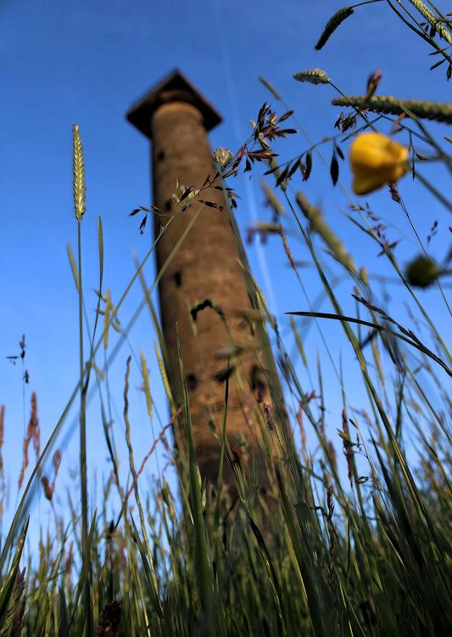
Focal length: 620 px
Prompt: narrower than 3.6 cm, the yellow buttercup flower?
Response: yep

Prompt: what is distance of the yellow buttercup flower to the camera
Measure in centimetres.
Response: 21.0

